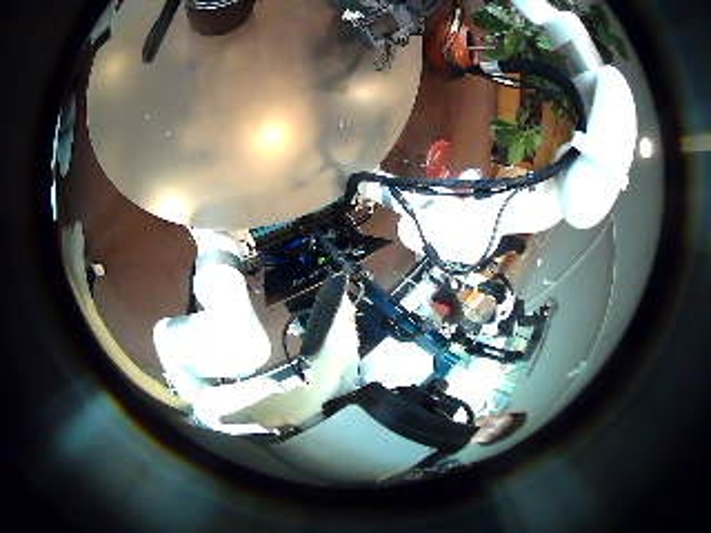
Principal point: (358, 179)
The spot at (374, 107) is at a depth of 16.1 in.
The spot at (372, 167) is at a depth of 18.5 in.
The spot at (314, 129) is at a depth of 13.1 in.
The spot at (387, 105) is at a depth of 17.2 in.
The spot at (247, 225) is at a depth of 11.7 in.
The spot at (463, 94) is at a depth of 93.2 in.
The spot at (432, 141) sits 81.2 in from the camera.
